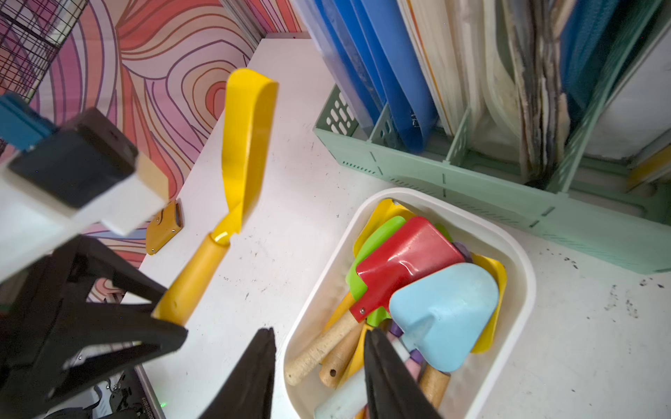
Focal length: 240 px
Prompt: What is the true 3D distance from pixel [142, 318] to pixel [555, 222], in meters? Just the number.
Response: 0.320

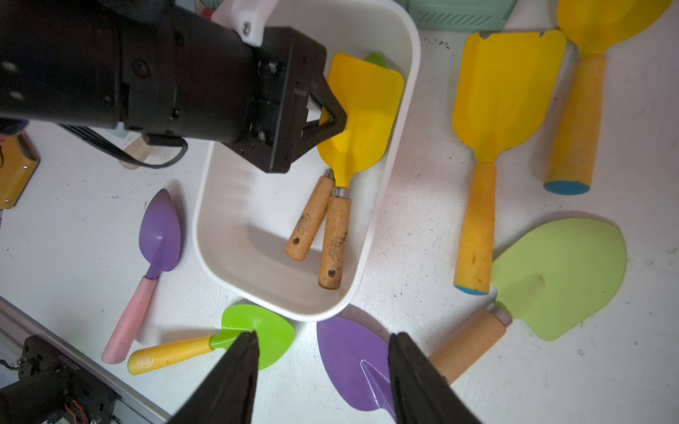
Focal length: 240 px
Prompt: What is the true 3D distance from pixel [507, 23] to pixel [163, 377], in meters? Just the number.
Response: 0.533

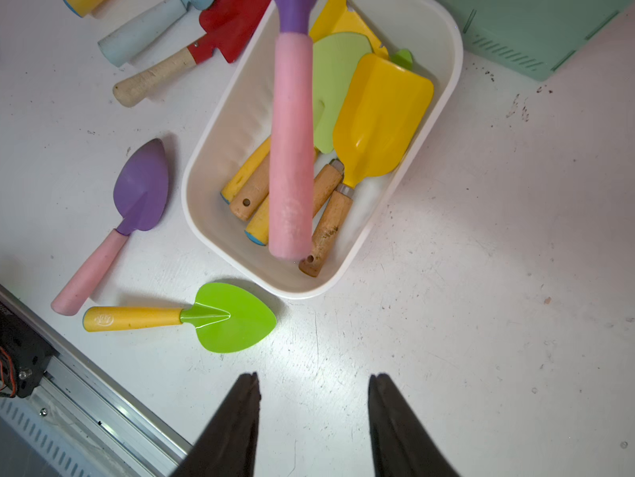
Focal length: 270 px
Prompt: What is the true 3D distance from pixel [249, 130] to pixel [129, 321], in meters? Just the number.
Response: 0.230

